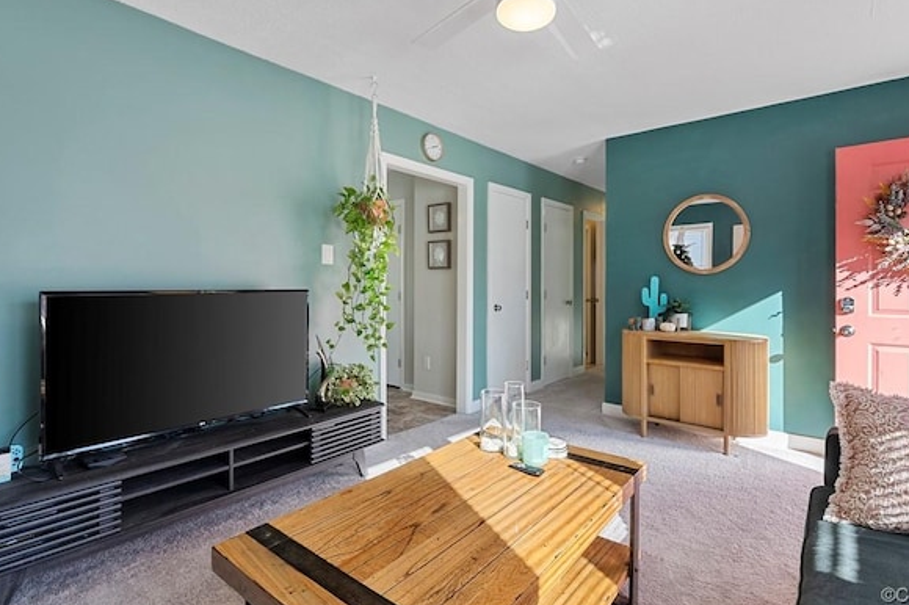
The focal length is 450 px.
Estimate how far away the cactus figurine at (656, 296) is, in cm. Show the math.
Endpoints: (650, 277), (664, 313)
Actual size: about 31.1 cm
Apparent size = sqrt((664 - 650)^2 + (313 - 277)^2) = 39 px
Distance from the camera = focal length * actual size / apparent size = 450 * 31.1 / 39 = 358.8 cm
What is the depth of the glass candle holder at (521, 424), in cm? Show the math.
Endpoints: (519, 399), (519, 459)
Actual size: about 22.5 cm
Apparent size = 459 - 399 = 60 px
Distance from the camera = focal length * actual size / apparent size = 450 * 22.5 / 60 = 168.8 cm
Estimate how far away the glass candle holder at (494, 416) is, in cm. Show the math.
Endpoints: (492, 389), (492, 452)
Actual size: about 24.6 cm
Apparent size = 452 - 389 = 63 px
Distance from the camera = focal length * actual size / apparent size = 450 * 24.6 / 63 = 175.7 cm
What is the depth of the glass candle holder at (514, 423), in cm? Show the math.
Endpoints: (515, 380), (514, 458)
Actual size: about 29.5 cm
Apparent size = sqrt((515 - 514)^2 + (458 - 380)^2) = 78 px
Distance from the camera = focal length * actual size / apparent size = 450 * 29.5 / 78 = 170.2 cm
